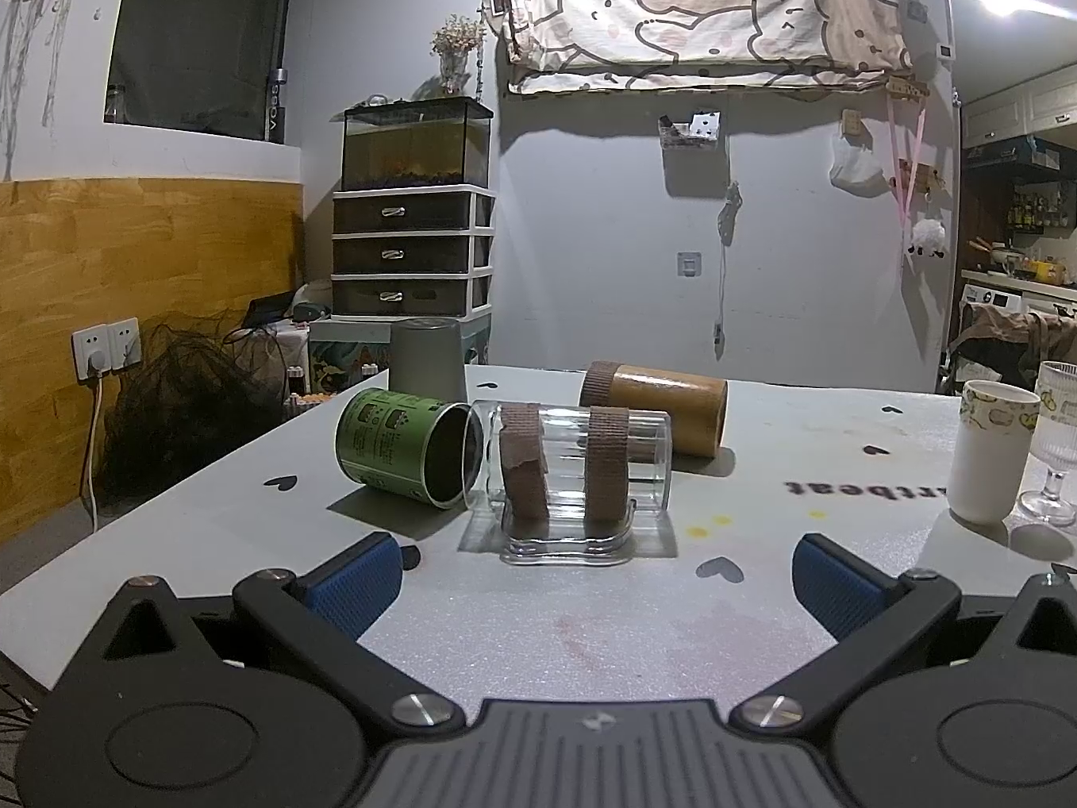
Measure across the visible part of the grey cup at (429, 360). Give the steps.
Actual span ≈ 6.3 cm
Endpoints: (390, 360), (464, 360)
Span in the image = 464 − 390 = 74 px
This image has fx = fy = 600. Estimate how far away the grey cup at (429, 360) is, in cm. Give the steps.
Distance from the camera = focal length × actual span ÷ span in the image = 600 × 6.3 ÷ 74 = 51.1 cm
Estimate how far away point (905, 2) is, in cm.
107.1
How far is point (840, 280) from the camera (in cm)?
129.5
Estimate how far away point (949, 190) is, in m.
1.188
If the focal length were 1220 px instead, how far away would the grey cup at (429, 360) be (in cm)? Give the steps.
Distance from the camera = focal length × actual span ÷ span in the image = 1220 × 6.3 ÷ 74 = 103.9 cm
